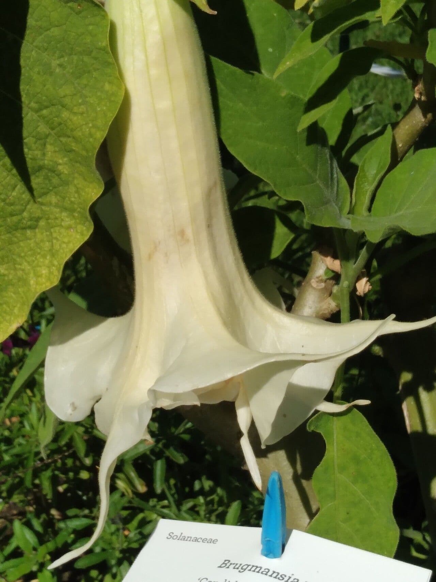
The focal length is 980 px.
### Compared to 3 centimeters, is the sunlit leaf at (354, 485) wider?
yes

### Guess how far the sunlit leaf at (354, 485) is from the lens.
53.2 centimeters

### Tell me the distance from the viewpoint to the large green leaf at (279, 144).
51.3 centimeters

